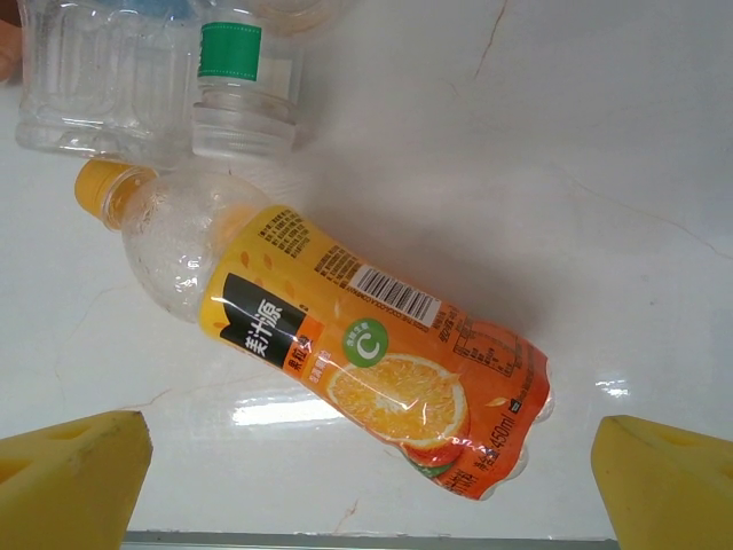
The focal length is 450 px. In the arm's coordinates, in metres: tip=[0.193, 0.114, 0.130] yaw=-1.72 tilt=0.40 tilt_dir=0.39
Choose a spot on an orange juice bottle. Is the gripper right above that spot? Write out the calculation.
Orange juice bottle: pixel (443, 384)
Going straight down, the gripper lands at: (408, 352)
Gap right in the picture ≈ 0.013 m
Gap up in the picture ≈ -0.010 m
Picture right, in the arm's axes = (cos(yaw), sin(yaw)) = (cos(-1.72), sin(-1.72)) = (-0.149, -0.989)
Picture up, in the arm's axes = (-sin(yaw), cos(yaw)) = (0.989, -0.149)
Move = gap right × picture right + gap up × picture up = 0.013 × (-0.149, -0.989) + (-0.010) × (0.989, -0.149) = (-0.012, -0.011) m
Target = tip + move = (0.193, 0.114) + (-0.012, -0.011) = (0.181, 0.103) m
Distance to move = √((-0.012)² + (-0.011)²) = 0.016 m
Lined up (within 0.02 m)? 0.016 < 0.02, so yes
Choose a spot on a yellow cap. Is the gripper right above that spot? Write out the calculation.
Yellow cap: pixel (100, 178)
Going straight down, the gripper lands at: (408, 352)
Gap right in the picture ≈ -0.131 m
Gap up in the picture ≈ 0.061 m
Picture right, in the arm's axes = (cos(yaw), sin(yaw)) = (cos(-1.72), sin(-1.72)) = (-0.149, -0.989)
Picture up, in the arm's axes = (-sin(yaw), cos(yaw)) = (0.989, -0.149)
Move = gap right × picture right + gap up × picture up = -0.131 × (-0.149, -0.989) + 0.061 × (0.989, -0.149) = (0.080, 0.120) m
Target = tip + move = (0.193, 0.114) + (0.080, 0.120) = (0.273, 0.234) m
Distance to move = √(0.080² + 0.120²) = 0.144 m
Lined up (within 0.02 m)? 0.144 ≥ 0.02, so no
